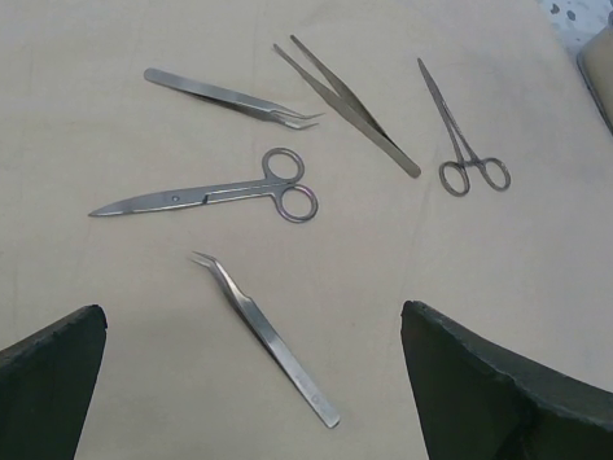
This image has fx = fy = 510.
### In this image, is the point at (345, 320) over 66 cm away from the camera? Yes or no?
No

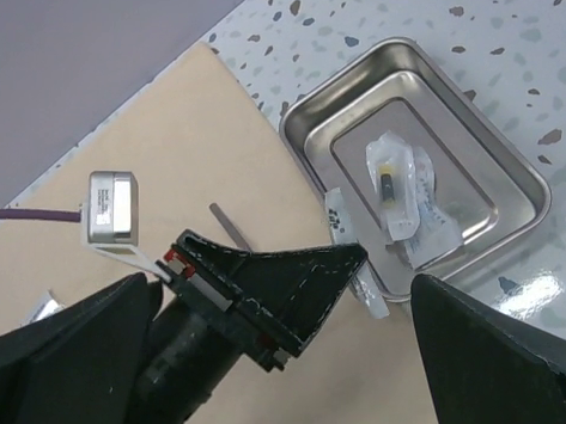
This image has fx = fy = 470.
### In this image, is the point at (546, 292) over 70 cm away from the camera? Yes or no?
No

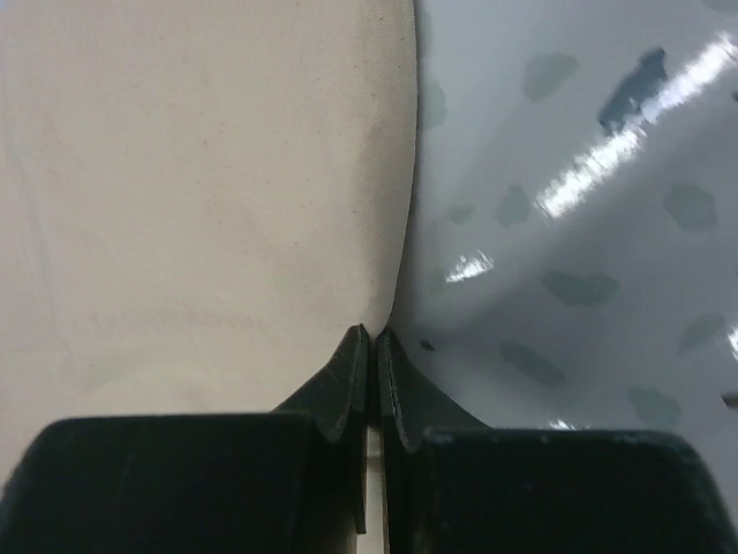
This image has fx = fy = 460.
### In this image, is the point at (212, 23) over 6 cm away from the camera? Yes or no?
Yes

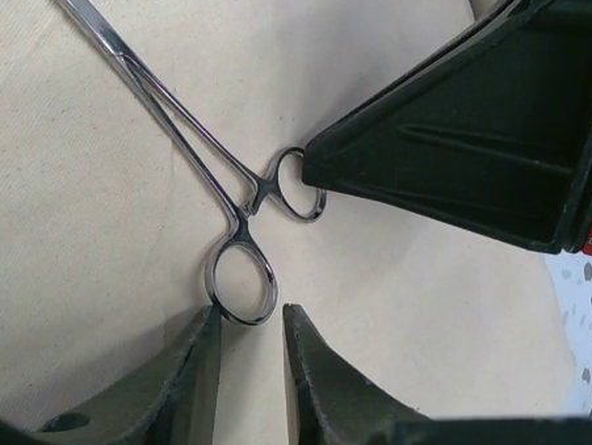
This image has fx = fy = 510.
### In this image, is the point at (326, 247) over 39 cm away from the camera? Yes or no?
No

